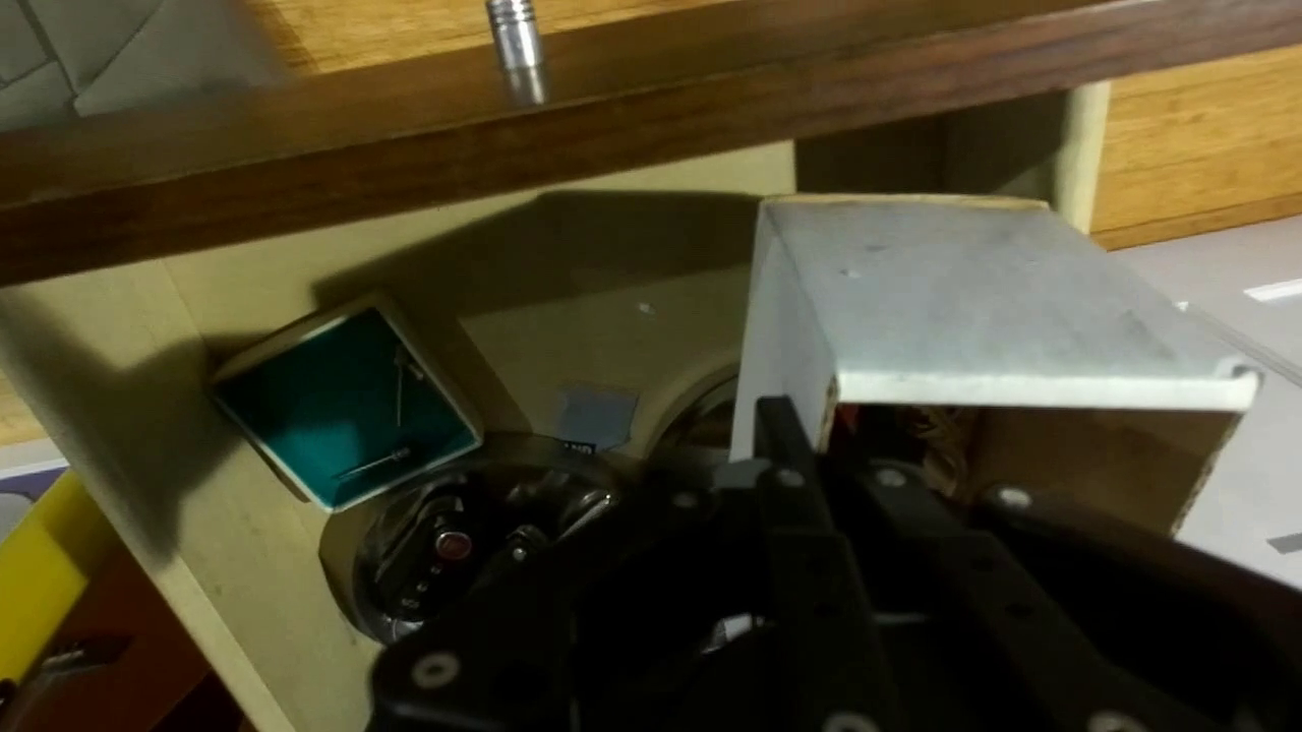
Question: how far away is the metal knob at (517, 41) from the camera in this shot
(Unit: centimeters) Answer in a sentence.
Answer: The picture puts the metal knob at (517, 41) at a depth of 18.4 cm.

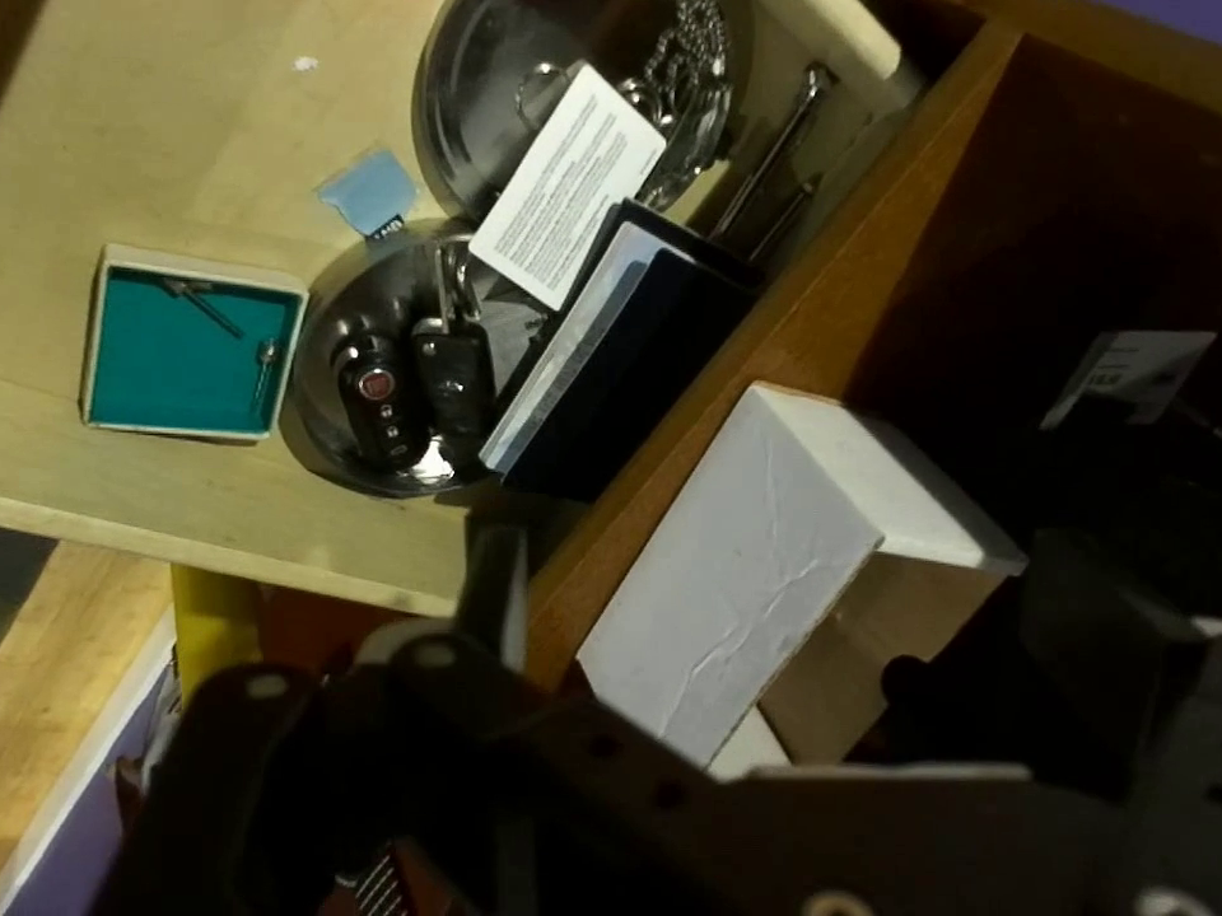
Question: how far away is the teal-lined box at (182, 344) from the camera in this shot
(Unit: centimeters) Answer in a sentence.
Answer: The picture puts the teal-lined box at (182, 344) at a depth of 36.5 cm.

